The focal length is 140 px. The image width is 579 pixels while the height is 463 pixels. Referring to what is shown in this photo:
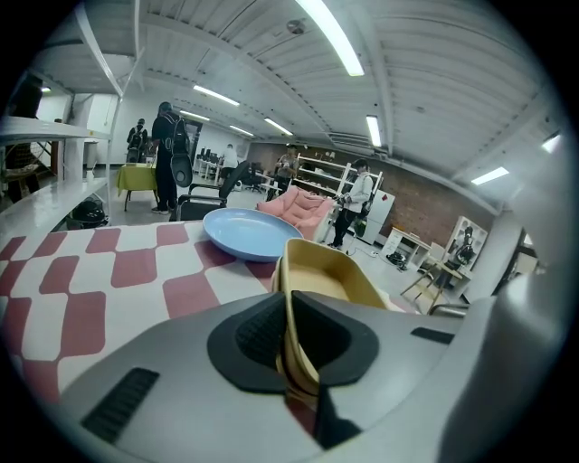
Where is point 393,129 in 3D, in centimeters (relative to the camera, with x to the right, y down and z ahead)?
(243.2, -221.5, 223.4)

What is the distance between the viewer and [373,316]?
0.061 meters

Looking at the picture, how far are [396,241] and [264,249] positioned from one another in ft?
14.328

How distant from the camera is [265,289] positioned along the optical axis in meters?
0.204

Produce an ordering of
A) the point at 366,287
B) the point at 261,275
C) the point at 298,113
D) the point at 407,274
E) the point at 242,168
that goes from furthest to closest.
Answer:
the point at 298,113, the point at 407,274, the point at 242,168, the point at 261,275, the point at 366,287

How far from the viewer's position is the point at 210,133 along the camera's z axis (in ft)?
14.385

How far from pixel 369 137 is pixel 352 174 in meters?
1.248

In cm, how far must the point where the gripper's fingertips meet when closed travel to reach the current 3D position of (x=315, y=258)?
7.8

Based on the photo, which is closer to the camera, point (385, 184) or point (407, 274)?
point (407, 274)

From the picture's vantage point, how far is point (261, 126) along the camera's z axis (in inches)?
182.07

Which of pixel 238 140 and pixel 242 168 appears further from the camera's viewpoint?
pixel 238 140

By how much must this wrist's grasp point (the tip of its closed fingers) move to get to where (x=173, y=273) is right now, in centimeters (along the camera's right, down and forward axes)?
(-17.8, 1.7, 5.3)

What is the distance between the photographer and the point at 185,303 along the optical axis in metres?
0.134

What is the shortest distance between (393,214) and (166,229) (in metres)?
4.784

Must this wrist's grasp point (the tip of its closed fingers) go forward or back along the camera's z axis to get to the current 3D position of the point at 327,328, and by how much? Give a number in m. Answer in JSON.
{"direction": "back", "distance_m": 0.044}

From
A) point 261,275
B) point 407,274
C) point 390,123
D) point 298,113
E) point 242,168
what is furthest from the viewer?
point 298,113

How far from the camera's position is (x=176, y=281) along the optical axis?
15.5cm

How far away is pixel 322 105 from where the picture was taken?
2.521m

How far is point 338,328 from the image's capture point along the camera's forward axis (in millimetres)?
61

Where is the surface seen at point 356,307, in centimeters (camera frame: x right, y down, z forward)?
(4.4, 5.1, 7.3)

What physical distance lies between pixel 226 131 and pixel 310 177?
13.105 ft

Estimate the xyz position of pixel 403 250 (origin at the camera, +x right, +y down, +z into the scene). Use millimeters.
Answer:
(3451, 719, 3284)

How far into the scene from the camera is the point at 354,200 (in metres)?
2.213

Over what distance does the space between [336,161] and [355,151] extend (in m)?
0.724

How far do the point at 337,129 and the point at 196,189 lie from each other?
4398 mm

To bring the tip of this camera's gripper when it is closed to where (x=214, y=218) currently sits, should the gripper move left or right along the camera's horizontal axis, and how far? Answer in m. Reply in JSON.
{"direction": "left", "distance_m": 0.191}
